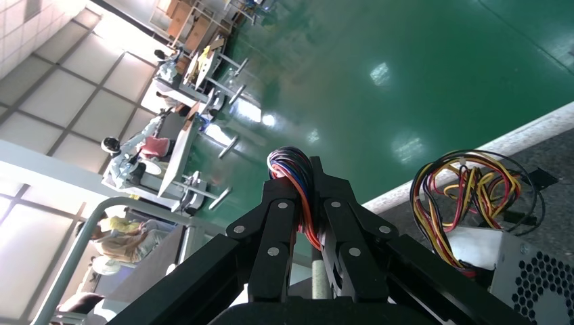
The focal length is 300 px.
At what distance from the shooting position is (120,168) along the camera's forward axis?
3933mm

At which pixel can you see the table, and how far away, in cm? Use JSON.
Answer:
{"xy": [551, 145], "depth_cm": 39.1}

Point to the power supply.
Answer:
(535, 277)

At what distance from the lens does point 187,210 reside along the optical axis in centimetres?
473.9
